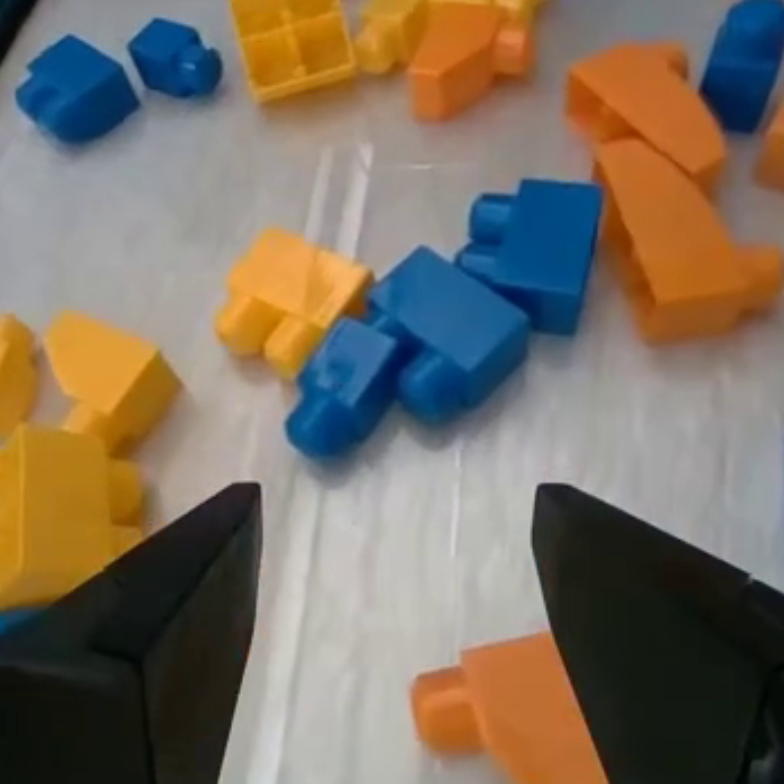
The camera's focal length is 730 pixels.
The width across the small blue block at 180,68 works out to 5.8 cm.
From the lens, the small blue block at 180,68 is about 45.2 cm away.
